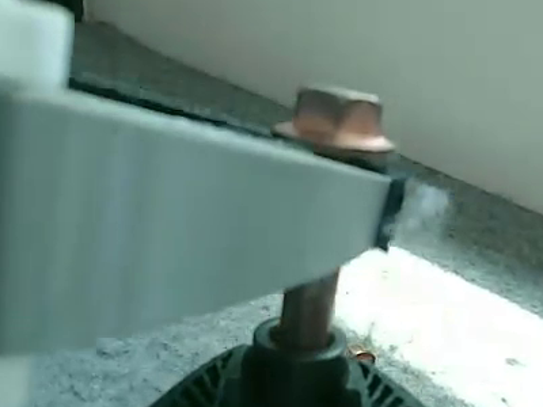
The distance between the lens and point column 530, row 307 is 34.4 cm.
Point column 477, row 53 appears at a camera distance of 44.9 cm.
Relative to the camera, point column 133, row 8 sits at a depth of 69.4 cm.
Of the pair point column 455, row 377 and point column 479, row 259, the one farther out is point column 479, row 259.
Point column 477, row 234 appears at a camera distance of 41.4 cm.
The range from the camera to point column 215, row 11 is 61.4 cm.
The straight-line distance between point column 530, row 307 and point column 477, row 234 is 8.0 cm.
